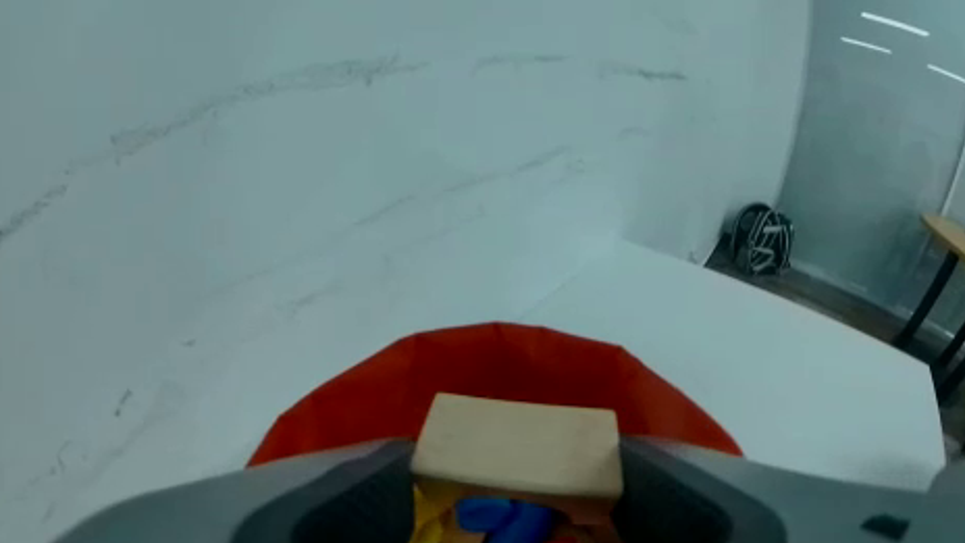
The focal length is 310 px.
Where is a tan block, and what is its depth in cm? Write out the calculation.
Location: (514, 442)
Edges: (514, 497), (524, 401)
Apparent span = √((524 - 514)² + (497 - 401)²) = 97 px
Real span ≈ 2.8 cm
Depth = focal length × real span / apparent span = 310 × 2.8 / 97 = 8.9 cm
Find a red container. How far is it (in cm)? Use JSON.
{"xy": [491, 363], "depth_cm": 13.8}
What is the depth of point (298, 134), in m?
0.14
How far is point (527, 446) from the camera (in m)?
0.09
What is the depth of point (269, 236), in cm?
15.2
